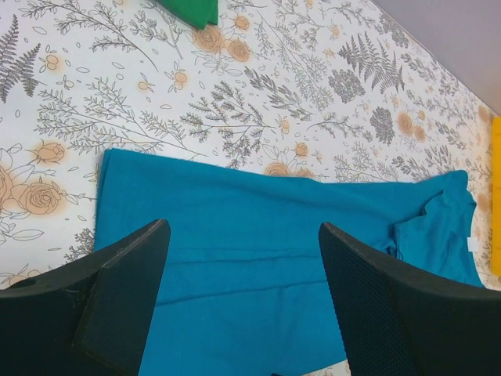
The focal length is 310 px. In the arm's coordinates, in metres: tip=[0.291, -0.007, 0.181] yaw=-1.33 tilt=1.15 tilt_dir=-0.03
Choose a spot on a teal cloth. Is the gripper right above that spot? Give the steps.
Teal cloth: pixel (244, 309)
Spot straight below the gripper: (155, 239)
Offset right in the picture ≈ 0.098 m
Offset up in the picture ≈ -0.070 m
Picture right, in the arm's axes = (cos(yaw), sin(yaw)) = (cos(-1.33), sin(-1.33)) = (0.238, -0.971)
Picture up, in the arm's axes = (-sin(yaw), cos(yaw)) = (0.971, 0.238)
Move = offset right * picture right + offset up * picture up = 0.098 * (0.238, -0.971) + (-0.070) * (0.971, 0.238) = (-0.045, -0.112) m
Target = tip + move = (0.291, -0.007) + (-0.045, -0.112) = (0.246, -0.119) m
Length of the move = sqrt((-0.045)^2 + (-0.112)^2) = 0.121 m
Lined up (within 0.02 m)? 0.121 >= 0.02, so no
